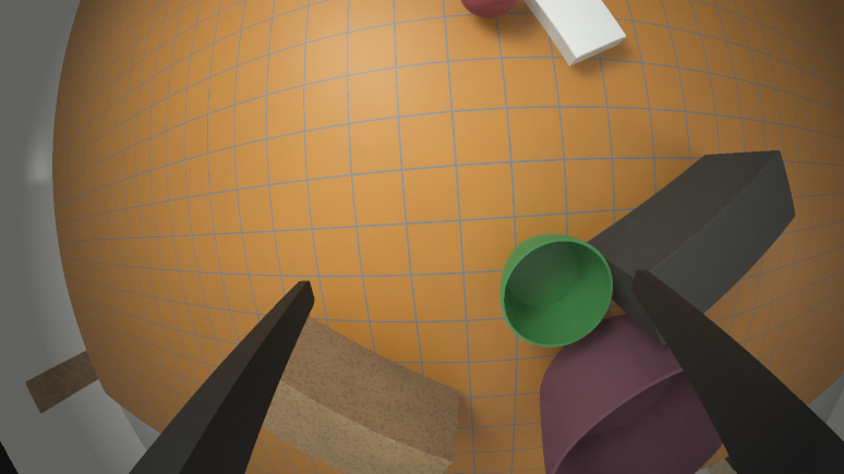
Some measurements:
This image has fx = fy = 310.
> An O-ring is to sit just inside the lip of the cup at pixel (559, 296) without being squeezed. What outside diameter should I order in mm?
approximately 65 mm
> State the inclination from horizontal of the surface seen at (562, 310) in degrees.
approximately 78 degrees
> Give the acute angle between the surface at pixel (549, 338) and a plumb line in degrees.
approximately 3 degrees
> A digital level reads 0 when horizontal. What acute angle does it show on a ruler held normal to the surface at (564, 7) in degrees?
approximately 90 degrees
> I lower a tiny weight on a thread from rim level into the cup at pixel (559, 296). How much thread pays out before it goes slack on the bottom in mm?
approximately 45 mm
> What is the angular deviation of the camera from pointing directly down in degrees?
approximately 14 degrees
